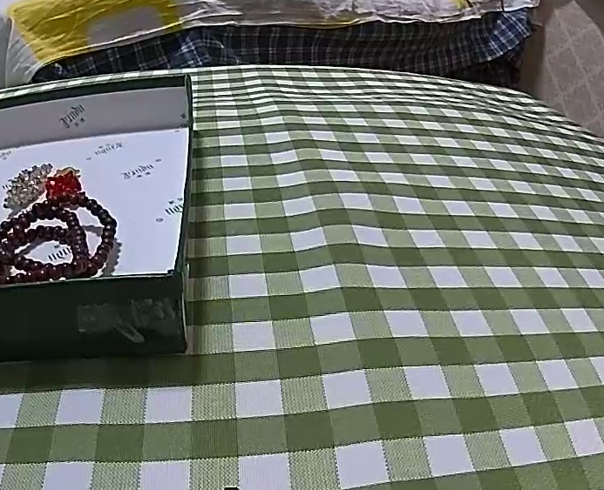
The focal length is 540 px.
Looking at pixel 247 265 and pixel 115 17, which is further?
pixel 115 17

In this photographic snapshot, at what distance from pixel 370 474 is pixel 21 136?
1.003ft

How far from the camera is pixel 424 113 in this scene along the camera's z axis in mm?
399

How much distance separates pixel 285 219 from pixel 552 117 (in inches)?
14.05

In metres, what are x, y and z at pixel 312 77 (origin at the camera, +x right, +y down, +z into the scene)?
(0.016, -0.164, 0.509)

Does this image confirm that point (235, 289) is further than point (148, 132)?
No

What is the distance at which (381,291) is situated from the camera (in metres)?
0.215

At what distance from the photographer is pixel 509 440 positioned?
0.159 metres

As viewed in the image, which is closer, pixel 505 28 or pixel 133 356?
pixel 133 356

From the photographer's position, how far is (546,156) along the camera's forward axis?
0.367m

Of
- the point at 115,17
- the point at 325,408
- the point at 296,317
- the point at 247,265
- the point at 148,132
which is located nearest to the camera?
the point at 325,408

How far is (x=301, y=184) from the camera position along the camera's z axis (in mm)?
285

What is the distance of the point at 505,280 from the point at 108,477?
185 mm

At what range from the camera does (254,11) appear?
743 mm

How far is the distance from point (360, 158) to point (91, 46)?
0.422m

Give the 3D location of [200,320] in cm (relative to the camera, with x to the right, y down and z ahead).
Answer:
(-3.7, 2.8, 19.4)

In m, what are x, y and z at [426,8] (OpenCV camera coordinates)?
(0.289, -0.520, 1.063)

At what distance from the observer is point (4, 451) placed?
0.449 feet

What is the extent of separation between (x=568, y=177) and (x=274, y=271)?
0.242m

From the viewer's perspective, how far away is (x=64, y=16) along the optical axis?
1.787ft

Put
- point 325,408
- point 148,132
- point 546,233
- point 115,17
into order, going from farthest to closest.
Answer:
point 115,17
point 148,132
point 546,233
point 325,408

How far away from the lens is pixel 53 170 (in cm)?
28.9

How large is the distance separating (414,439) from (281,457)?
43 mm
